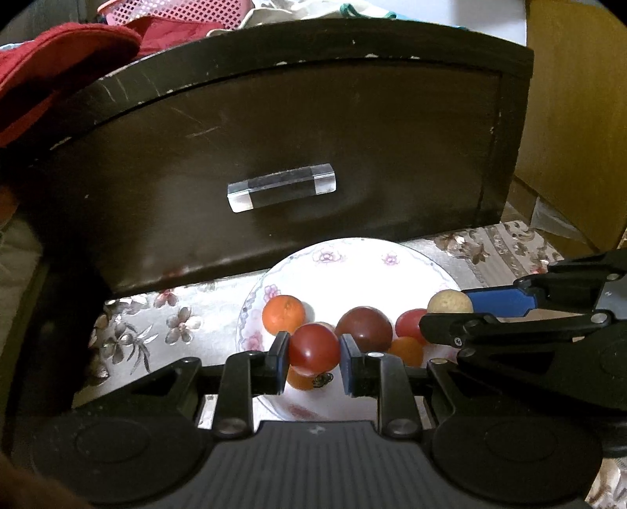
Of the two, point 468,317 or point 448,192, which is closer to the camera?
point 468,317

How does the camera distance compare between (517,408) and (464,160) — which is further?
(464,160)

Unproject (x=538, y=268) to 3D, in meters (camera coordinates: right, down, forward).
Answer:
(0.249, -0.004, 0.257)

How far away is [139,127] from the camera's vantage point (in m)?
0.18

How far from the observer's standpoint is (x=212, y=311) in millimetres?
269

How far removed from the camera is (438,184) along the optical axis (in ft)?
0.90

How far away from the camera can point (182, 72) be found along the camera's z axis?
15.6 cm

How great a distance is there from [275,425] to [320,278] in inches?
8.28

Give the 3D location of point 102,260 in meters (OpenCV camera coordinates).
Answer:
(-0.229, -0.012, 0.253)

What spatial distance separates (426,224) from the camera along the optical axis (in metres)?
0.31

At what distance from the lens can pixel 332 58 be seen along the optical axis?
17.5 cm

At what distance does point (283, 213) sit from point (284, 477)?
24.1 cm

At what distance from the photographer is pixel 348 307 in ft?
0.83

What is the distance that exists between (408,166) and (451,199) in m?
0.07

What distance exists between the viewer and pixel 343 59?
0.578ft

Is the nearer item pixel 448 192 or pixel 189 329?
pixel 189 329

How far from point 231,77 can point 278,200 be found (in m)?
0.11
